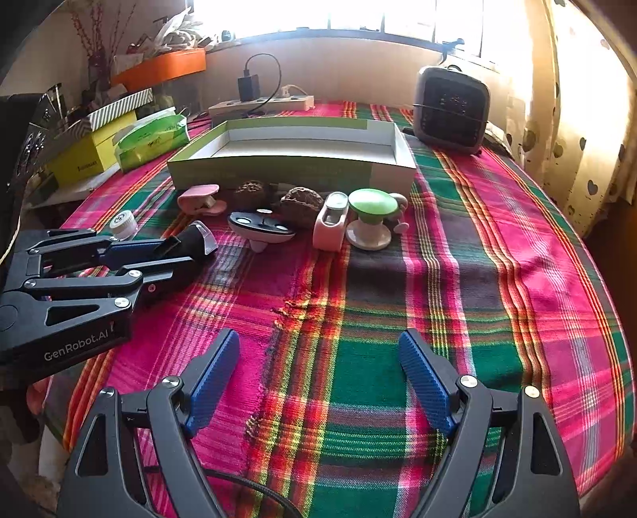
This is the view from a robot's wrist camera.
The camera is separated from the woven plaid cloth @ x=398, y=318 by 13.0 cm.
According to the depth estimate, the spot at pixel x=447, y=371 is 7.6 cm from the camera.
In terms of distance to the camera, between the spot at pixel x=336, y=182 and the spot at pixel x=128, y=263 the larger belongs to the spot at pixel x=336, y=182.
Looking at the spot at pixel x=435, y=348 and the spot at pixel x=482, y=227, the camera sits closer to the spot at pixel x=435, y=348.
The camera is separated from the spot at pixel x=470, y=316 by 12.8 cm.
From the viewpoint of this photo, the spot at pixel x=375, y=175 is 18.9 cm away.
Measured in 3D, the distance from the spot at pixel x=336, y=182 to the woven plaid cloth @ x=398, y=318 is 12.6 cm.
